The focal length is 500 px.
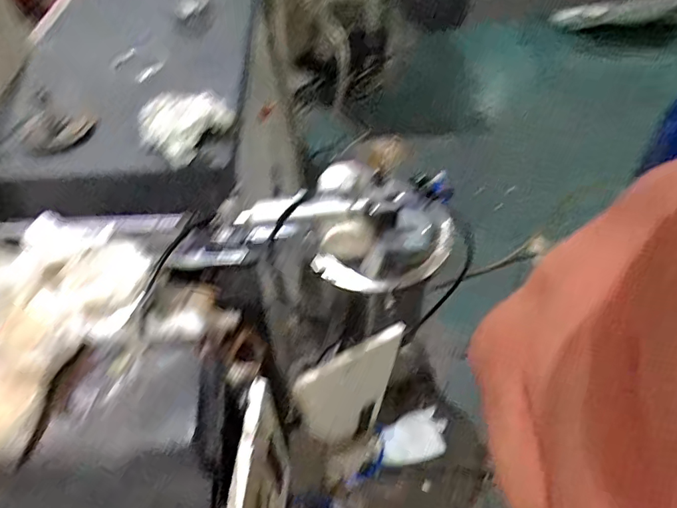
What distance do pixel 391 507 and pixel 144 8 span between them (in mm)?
1338

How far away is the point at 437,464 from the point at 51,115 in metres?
1.246

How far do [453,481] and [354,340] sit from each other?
47.3 cm

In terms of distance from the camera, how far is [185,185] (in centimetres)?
70.0

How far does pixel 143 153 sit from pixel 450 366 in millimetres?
1201

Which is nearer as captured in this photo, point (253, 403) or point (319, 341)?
point (253, 403)

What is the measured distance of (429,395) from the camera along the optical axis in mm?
1619

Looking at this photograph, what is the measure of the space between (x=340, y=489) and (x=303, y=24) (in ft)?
4.284

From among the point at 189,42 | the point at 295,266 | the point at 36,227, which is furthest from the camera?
the point at 295,266

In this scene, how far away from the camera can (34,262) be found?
619 millimetres

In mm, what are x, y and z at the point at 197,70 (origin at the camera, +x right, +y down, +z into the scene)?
(-295, -386, 1051)

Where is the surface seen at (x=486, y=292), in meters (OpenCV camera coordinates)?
(0.426, 0.110, 1.444)

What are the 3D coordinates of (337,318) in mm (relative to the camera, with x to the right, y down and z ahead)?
(-3, 192, 1482)

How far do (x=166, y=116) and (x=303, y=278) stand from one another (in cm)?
80.2

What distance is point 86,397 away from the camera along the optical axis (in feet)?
1.563

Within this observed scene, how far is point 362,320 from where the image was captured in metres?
1.475

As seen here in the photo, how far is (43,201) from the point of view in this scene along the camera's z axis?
0.713 meters

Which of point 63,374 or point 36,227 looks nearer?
point 63,374

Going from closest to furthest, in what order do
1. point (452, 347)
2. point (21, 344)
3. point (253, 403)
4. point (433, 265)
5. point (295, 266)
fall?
point (21, 344) → point (253, 403) → point (433, 265) → point (295, 266) → point (452, 347)

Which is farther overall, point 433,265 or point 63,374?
point 433,265

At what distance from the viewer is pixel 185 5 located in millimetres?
1030

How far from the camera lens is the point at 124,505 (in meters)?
0.466

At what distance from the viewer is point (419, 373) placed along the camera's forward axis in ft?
5.292
